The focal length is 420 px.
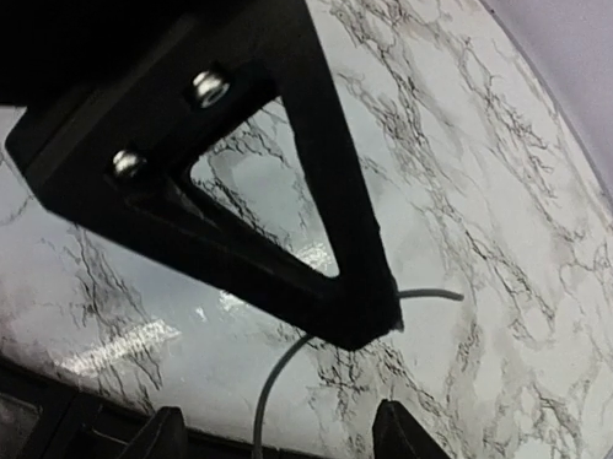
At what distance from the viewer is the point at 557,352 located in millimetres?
334

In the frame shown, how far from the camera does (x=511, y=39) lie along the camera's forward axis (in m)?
0.444

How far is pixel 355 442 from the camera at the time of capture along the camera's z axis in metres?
0.267

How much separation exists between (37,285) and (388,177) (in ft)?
0.891

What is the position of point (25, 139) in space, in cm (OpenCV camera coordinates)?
(-5.5, -1.7, 6.9)

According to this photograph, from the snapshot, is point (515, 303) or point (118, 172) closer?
point (118, 172)

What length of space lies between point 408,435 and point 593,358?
1.273 feet

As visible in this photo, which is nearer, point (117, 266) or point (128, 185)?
point (128, 185)

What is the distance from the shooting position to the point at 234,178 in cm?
29.7

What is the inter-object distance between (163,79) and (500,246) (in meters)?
0.342

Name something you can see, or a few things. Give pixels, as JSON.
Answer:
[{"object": "thin grey cable", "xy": [261, 424]}]

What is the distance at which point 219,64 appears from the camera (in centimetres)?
6.7

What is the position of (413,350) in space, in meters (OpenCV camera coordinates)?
(0.079, 0.089, 0.298)

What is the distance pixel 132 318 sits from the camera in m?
0.252

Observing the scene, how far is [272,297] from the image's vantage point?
0.287 ft

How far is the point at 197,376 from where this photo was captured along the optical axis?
253 millimetres

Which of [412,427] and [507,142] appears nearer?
[412,427]

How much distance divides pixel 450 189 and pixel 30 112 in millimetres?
329
